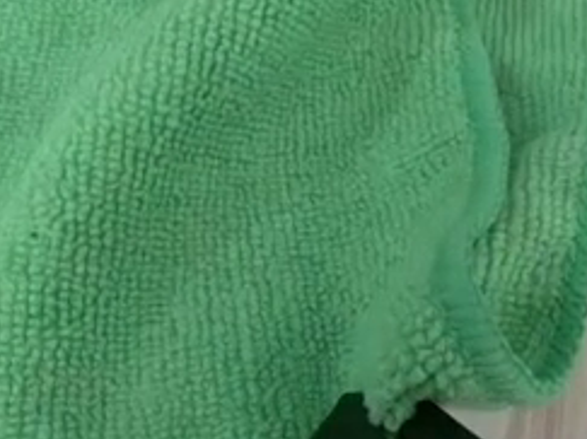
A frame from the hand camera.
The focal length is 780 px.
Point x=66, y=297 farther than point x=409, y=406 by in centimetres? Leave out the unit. 3.3
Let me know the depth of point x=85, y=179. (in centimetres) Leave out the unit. 13.3
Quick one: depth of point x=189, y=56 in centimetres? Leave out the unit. 13.7
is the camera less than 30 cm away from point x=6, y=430 Yep
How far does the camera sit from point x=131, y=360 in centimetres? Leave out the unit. 12.9
